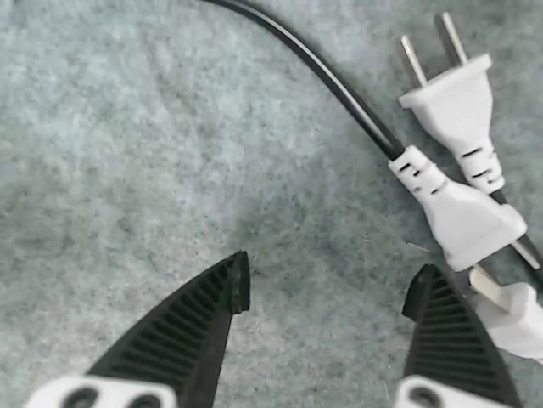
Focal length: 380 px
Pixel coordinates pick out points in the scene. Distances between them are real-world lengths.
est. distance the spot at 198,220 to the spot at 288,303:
4.3 cm
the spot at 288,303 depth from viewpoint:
13.4 cm
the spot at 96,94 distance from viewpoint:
12.3 cm
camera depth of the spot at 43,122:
12.5 cm
